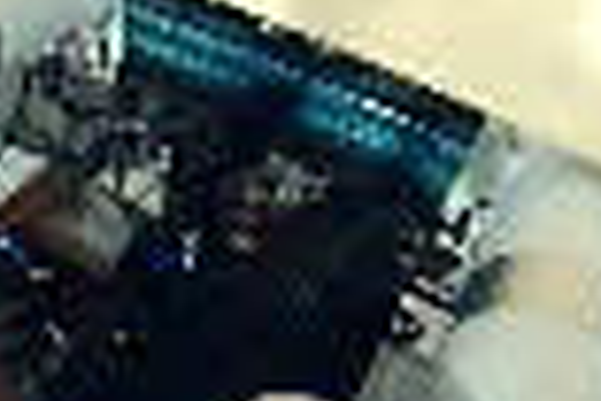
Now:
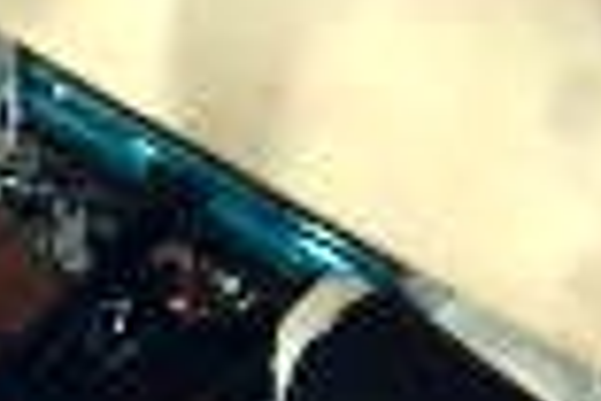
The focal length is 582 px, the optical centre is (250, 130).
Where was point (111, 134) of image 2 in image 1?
[208, 59]
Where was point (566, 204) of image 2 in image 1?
[600, 45]
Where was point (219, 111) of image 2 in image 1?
[335, 7]
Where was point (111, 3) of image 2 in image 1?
out of view
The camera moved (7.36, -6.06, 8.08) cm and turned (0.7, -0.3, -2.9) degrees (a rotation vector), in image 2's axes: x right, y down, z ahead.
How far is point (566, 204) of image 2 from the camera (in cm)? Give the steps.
In image 1: (600, 45)
Lens distortion: too large to triangulate
Depth ~ 20.4 cm
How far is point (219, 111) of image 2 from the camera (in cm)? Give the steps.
In image 1: (335, 7)
Lens distortion: small
Without the rotation = (335, 7) rotated by (-0.7, 0.3, 2.9) degrees = (344, 19)
Shift in x = 344 - 219 = 125 px
Pixels from centre = 344 - 250 = 94 px
Depth = (focal length * move right - pixels from centre * move ahead) / shift = (582 * 7.36 - 94 * 8.08) / 125 = (4283.52 - 759.52) / 125 = 3524 / 125 = 28.2 cm
